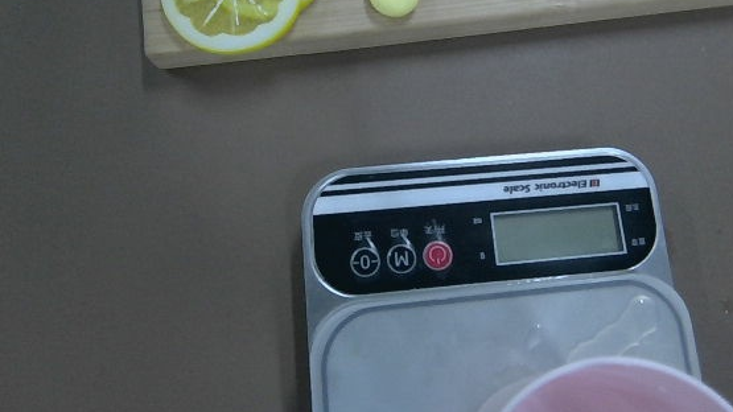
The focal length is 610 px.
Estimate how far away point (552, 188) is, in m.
0.26
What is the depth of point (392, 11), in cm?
26.4
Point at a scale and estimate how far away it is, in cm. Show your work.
Pixel: (465, 277)
Edges: (310, 336), (684, 305)
Apparent size = sqrt((684 - 310)^2 + (336 - 305)^2) = 375 px
Actual size ≈ 14.1 cm
Distance from the camera = focal length * actual size / apparent size = 610 * 14.1 / 375 = 22.9 cm
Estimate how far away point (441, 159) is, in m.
0.28
